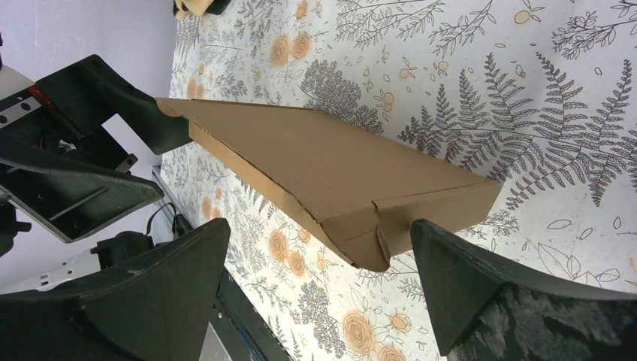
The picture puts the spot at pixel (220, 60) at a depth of 50.8 centimeters.
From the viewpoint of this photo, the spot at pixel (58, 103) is 25.7 centimeters away.
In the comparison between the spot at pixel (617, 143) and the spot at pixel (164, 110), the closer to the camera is the spot at pixel (617, 143).
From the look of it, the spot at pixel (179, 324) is 9.9 centimeters from the camera.
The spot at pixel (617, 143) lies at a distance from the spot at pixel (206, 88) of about 53.5 centimeters.
